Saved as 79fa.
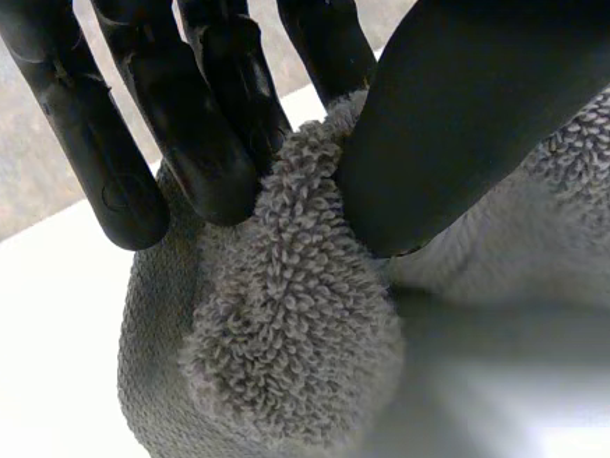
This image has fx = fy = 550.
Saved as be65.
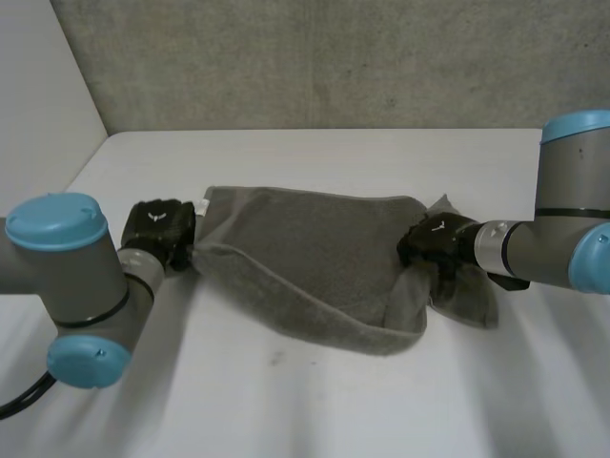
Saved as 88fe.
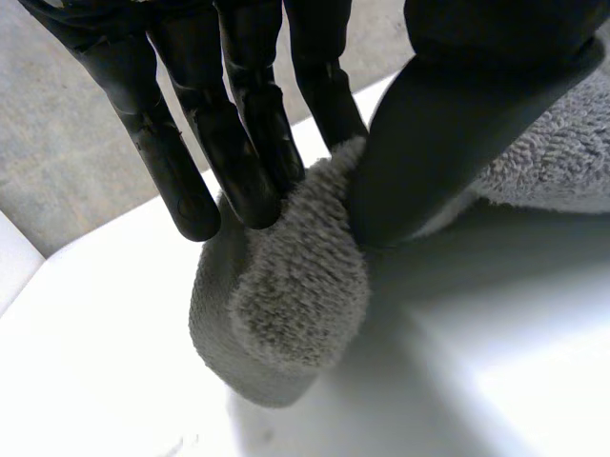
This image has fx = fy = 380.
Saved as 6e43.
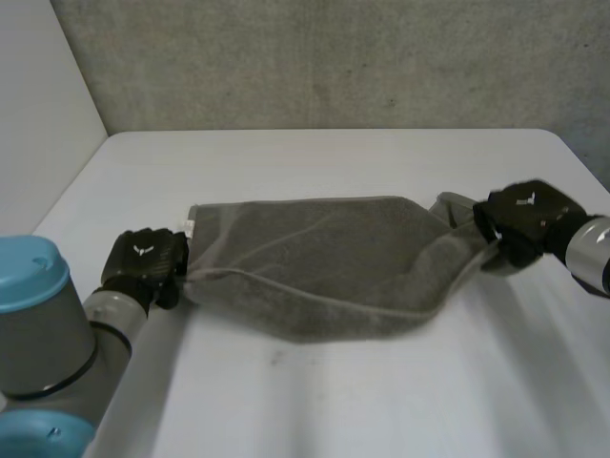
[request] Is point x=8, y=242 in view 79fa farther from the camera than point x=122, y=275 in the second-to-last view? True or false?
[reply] true
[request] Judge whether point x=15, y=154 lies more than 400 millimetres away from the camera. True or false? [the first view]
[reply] true
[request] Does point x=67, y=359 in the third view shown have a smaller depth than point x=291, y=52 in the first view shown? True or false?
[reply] true
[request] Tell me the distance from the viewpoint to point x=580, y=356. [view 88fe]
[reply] 140 millimetres
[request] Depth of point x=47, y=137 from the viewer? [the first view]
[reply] 596 millimetres
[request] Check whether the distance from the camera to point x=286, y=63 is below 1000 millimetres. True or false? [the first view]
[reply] true
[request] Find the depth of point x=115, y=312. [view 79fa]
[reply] 334 millimetres
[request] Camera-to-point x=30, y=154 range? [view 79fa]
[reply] 596 millimetres
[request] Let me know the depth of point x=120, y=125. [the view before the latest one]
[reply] 632 millimetres
